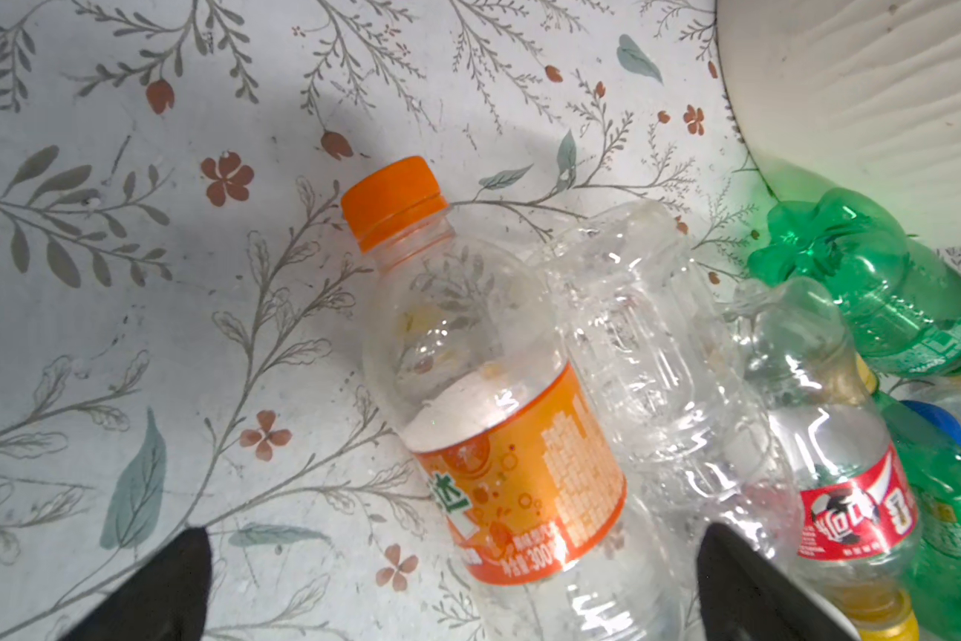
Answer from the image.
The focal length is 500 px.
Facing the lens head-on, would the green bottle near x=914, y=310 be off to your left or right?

left

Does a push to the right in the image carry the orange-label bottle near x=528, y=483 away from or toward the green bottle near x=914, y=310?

toward

